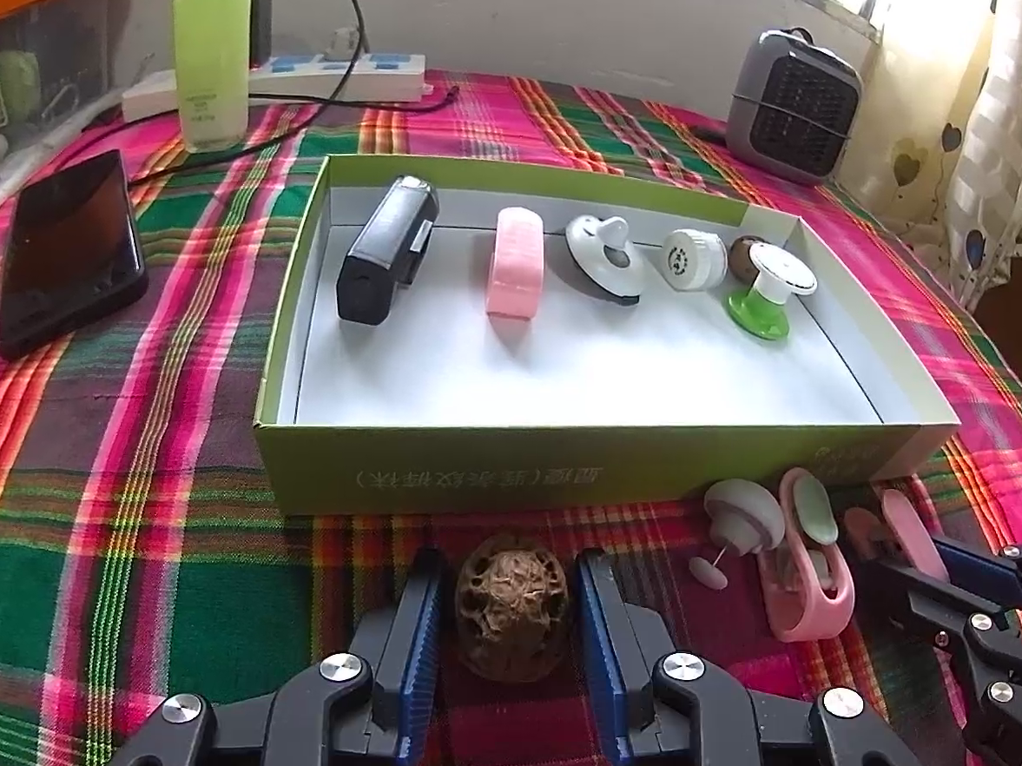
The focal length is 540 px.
[request] Judging by the image, how wide do you think the walnut seen at (511, 617) is (m)?
[reply] 0.024 metres
[request] For the log: distance between the walnut seen at (511, 617) and the green box seen at (596, 460) (m)?
[reply] 0.045 metres
[request] For my depth test, please say which of the walnut seen at (511, 617) and the green box seen at (596, 460) is the farther object.
[reply] The green box
